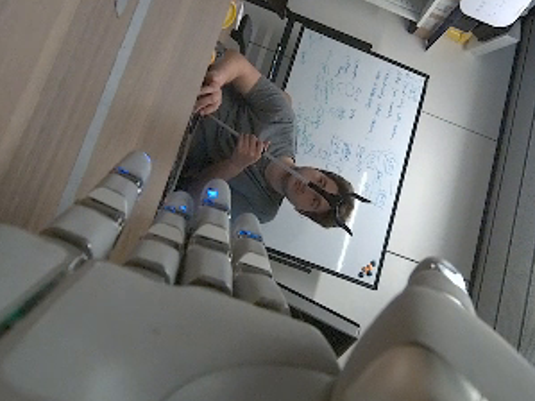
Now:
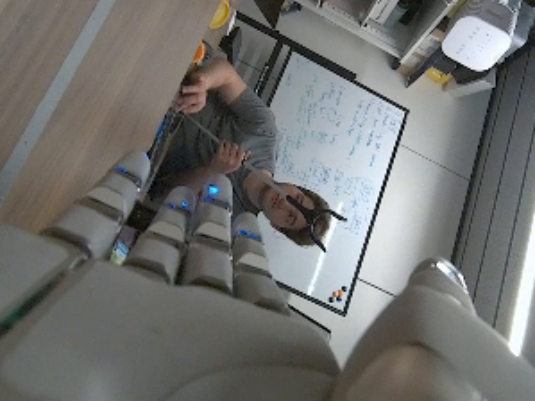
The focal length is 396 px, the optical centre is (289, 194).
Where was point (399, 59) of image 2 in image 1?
[416, 23]
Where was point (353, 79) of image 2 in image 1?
[369, 50]
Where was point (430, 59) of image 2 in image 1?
[448, 19]
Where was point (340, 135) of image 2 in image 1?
[359, 109]
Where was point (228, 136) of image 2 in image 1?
[246, 128]
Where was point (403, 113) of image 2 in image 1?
[423, 79]
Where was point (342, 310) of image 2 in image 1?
[373, 284]
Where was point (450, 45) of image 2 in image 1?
[468, 3]
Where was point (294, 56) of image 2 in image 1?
[306, 32]
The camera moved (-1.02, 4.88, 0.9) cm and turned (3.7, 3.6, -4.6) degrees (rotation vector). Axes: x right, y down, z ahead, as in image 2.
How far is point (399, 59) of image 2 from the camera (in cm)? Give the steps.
Match in image 1: (416, 23)
Lens distortion: small, but non-square pixels can throw off triangulation
Depth ≈ 299.2 cm
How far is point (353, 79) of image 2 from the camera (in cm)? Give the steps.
Match in image 1: (369, 50)
Lens distortion: small, but non-square pixels can throw off triangulation
Depth ≈ 248.3 cm
